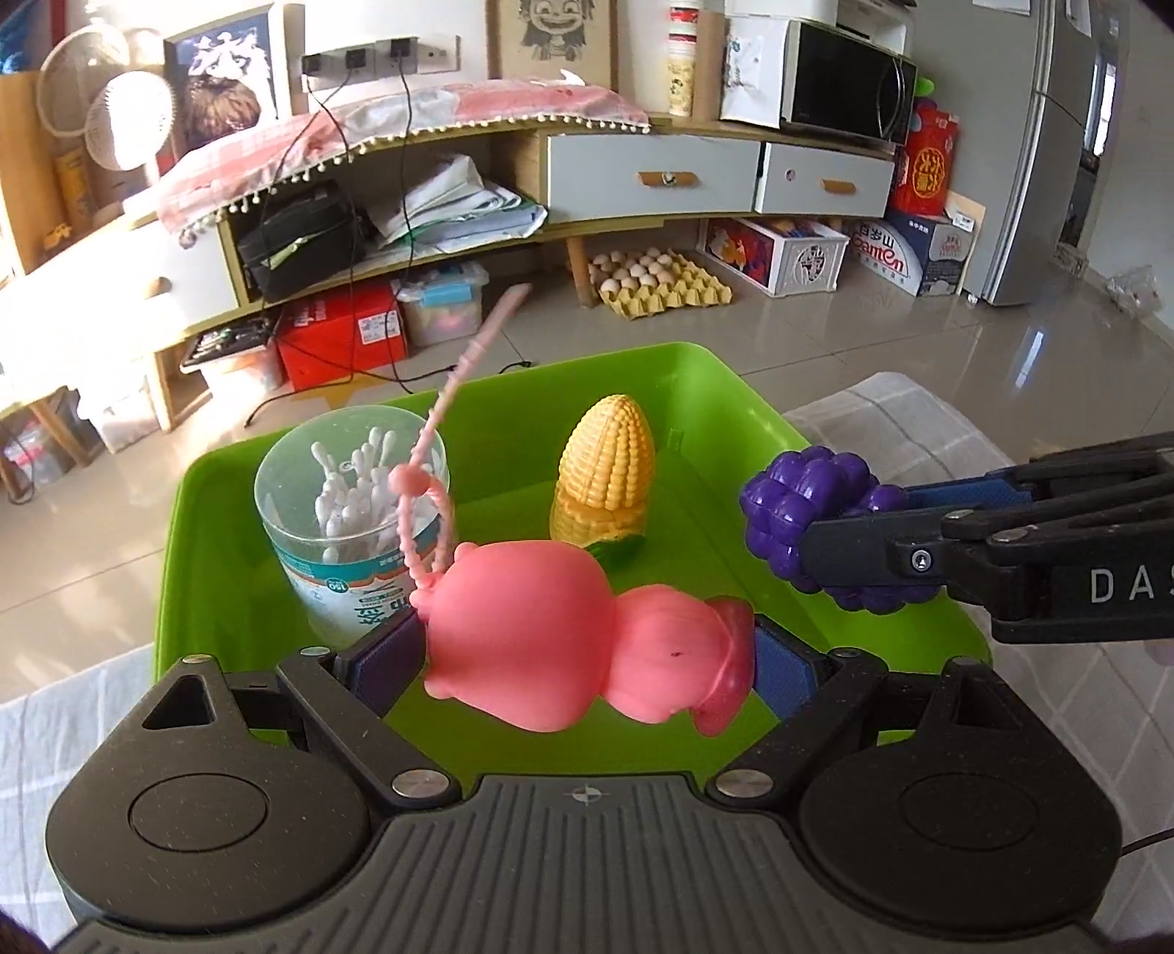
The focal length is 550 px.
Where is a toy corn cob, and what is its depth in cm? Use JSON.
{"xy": [604, 461], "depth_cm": 19.0}
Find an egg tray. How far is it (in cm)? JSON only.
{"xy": [663, 292], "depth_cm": 110.1}
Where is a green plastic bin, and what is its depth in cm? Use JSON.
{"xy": [704, 382], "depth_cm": 26.2}
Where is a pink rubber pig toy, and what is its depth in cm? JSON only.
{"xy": [573, 646], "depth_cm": 13.2}
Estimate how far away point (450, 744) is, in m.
0.180
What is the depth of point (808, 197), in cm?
106.2
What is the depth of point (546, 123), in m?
0.771
